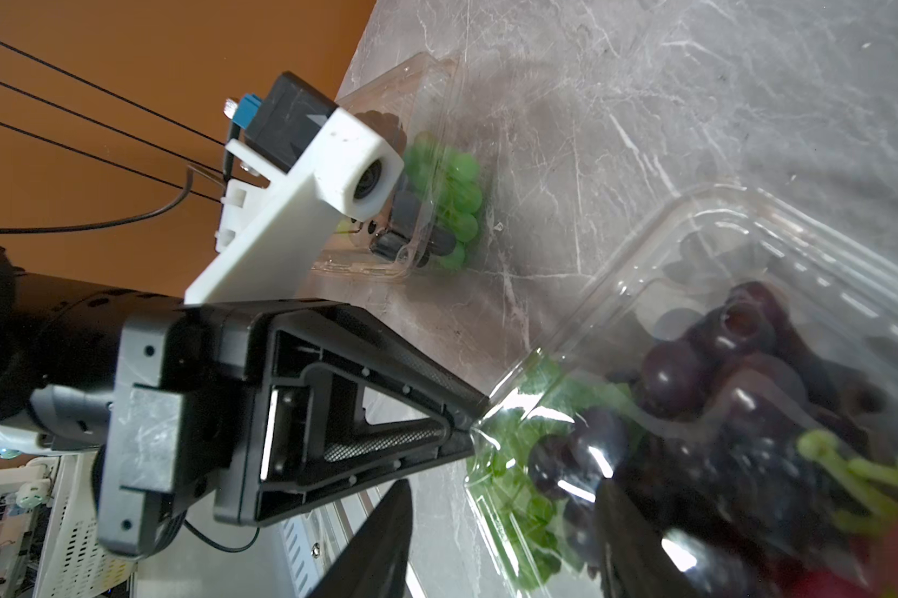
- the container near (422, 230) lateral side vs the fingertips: left
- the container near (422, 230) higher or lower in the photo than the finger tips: higher
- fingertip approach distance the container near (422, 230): 13.5 centimeters
